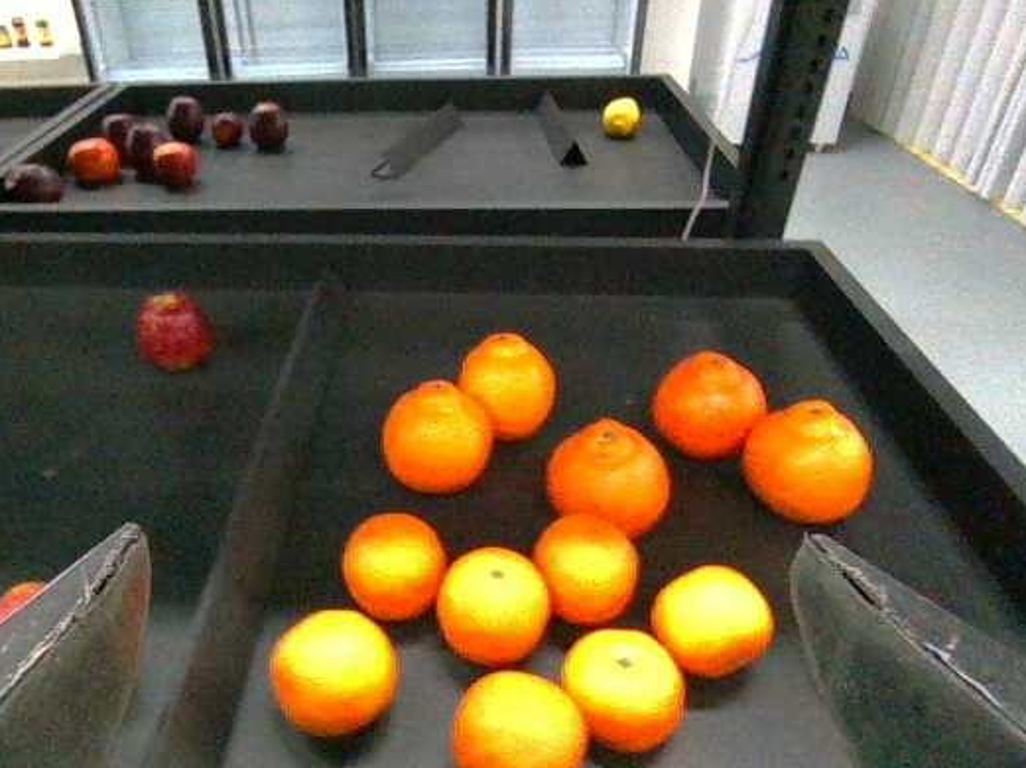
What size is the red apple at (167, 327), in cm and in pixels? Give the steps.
True size ≈ 9.0 cm
Opposite edges: (143, 303), (200, 360)
Size in the image = √((200 - 143)² + (360 - 303)²) = 81 px
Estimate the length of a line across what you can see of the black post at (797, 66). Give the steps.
True size ≈ 7.5 cm
Opposite edges: (763, 57), (827, 75)
Size in the image = √((827 - 763)² + (75 - 57)²) = 66 px
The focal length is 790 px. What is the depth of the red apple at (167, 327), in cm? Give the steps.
Distance = focal length · true size / size in the image = 790 · 9.0 / 81 = 87.8 cm
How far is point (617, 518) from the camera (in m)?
0.605
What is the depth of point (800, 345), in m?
0.880
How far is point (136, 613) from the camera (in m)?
0.094
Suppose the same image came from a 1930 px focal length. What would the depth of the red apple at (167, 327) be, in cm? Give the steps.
Distance = focal length · true size / size in the image = 1930 · 9.0 / 81 = 214.4 cm
